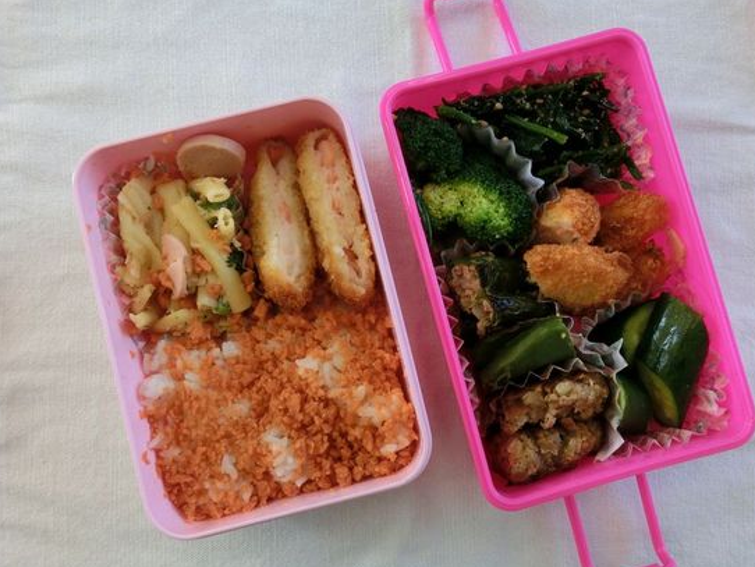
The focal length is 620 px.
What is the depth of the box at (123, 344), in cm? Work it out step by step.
Opposite edges: (205, 122), (297, 514)
Real size: about 18.4 cm
Size in the image = sqrt((297 - 205)^2 + (514 - 122)^2) = 403 px
Depth = focal length * real size / size in the image = 620 * 18.4 / 403 = 28.3 cm
